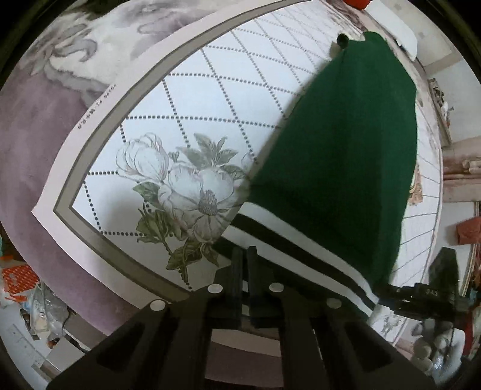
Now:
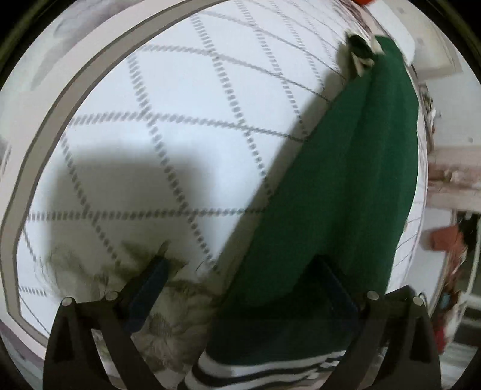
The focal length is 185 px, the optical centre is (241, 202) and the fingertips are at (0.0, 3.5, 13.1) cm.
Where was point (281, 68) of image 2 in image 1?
[287, 59]
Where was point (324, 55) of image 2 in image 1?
[319, 50]
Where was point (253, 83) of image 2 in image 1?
[270, 66]
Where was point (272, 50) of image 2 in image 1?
[281, 49]
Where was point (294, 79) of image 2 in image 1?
[297, 65]
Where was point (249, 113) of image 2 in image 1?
[270, 80]
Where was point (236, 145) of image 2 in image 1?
[263, 93]
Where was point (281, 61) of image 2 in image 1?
[287, 55]
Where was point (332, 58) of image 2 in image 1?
[326, 52]
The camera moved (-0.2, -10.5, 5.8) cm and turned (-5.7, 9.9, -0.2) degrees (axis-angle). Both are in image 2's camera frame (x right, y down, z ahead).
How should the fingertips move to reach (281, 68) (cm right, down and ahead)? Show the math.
Same point in image 1: (287, 59)
Lens distortion: too large to triangulate
Depth by eye ≈ 12.0 cm
Right of the camera ≈ 3.3 cm
Down from the camera ≈ -11.1 cm
Offset = (right, down, depth) - fingertips = (3.3, -11.1, 12.0) - (0.0, 3.5, 13.1) = (3.3, -14.6, -1.1) cm
Is that point where the fingertips would close? no
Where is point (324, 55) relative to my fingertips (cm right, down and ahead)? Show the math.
Same point in image 1: (319, 50)
Lens distortion: too large to triangulate
Depth by eye ≈ 14.3 cm
Right of the camera ≈ 9.5 cm
Down from the camera ≈ -16.8 cm
Offset = (right, down, depth) - fingertips = (9.5, -16.8, 14.3) - (0.0, 3.5, 13.1) = (9.5, -20.3, 1.2) cm
Is that point where the fingertips would close? no
